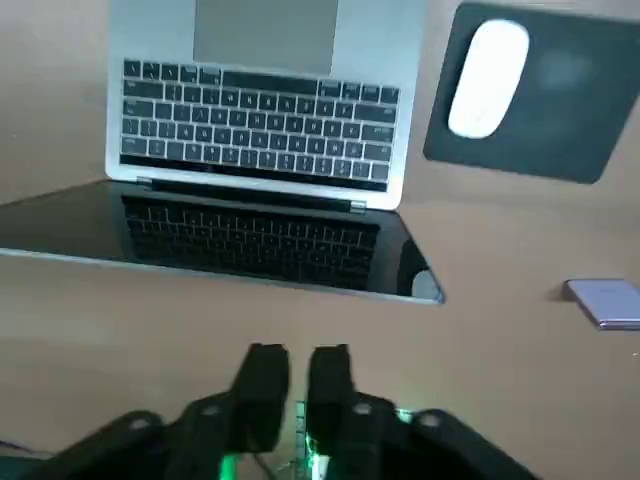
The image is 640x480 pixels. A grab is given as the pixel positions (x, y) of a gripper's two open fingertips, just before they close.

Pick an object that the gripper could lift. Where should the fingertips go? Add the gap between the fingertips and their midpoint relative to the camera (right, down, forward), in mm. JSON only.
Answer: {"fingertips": [[447, 74], [518, 91]], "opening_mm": 80, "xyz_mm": [173, -175, 416]}

